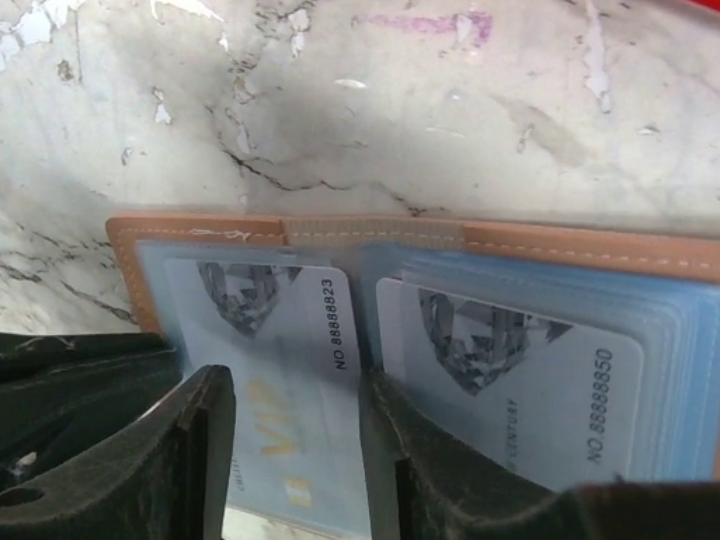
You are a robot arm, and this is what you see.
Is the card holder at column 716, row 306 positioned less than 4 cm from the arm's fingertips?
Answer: no
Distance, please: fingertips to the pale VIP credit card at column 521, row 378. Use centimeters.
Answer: Roughly 5.3 cm.
